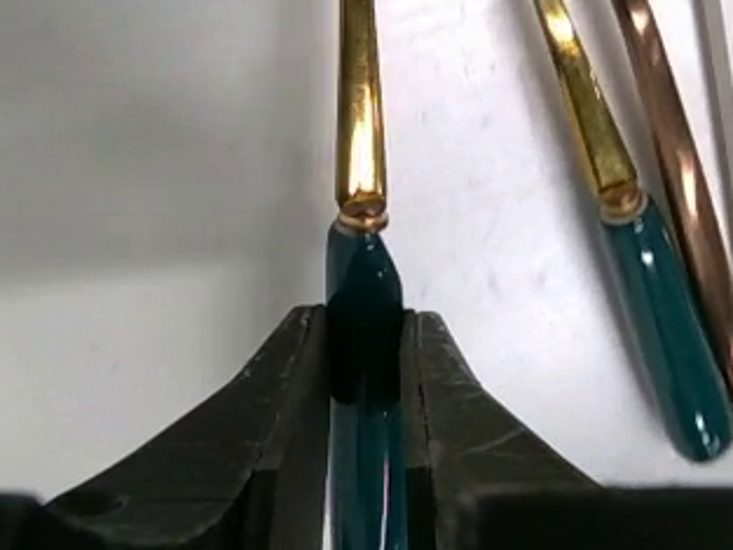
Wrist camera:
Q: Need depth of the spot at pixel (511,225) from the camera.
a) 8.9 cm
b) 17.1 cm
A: b
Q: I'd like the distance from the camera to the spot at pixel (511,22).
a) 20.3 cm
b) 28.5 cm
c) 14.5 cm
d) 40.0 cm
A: c
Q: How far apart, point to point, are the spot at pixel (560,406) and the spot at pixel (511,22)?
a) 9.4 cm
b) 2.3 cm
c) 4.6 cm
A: a
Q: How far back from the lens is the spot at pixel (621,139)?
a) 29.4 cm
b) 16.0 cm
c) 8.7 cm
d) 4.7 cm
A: b
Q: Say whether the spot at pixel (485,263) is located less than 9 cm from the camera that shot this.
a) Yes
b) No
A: b
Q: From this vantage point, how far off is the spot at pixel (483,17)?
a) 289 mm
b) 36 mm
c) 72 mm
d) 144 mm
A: d
